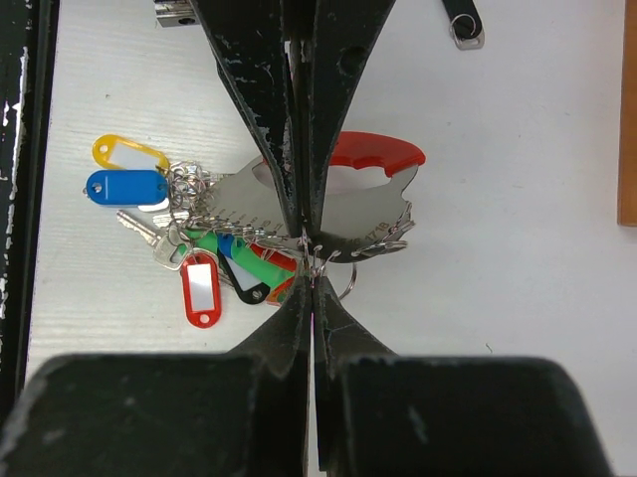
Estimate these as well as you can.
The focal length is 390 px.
Width-wise, the red tag at x=200, y=273 comes in at 2.3 cm.
Looking at the red curved plastic grip at x=359, y=149 and the red tag at x=200, y=273, the camera sits closer to the red curved plastic grip.
Tip to tip, the red tag at x=200, y=273 measures about 4.8 cm.
